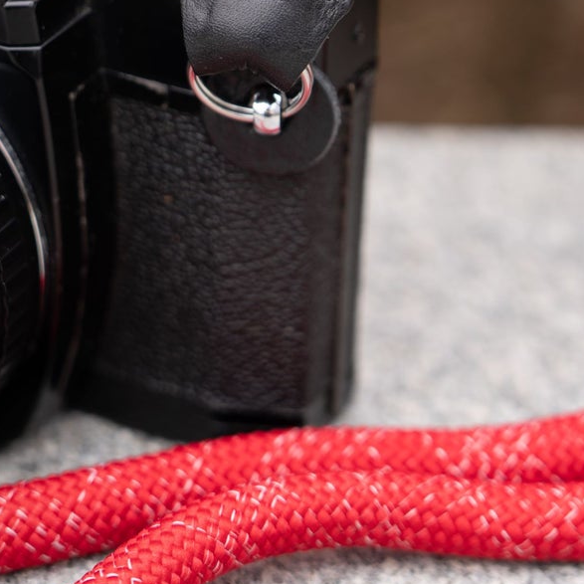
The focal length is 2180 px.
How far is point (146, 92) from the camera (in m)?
0.28
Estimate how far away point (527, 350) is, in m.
0.33
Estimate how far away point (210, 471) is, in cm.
28.4
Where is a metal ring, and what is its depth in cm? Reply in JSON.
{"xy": [260, 102], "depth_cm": 26.6}
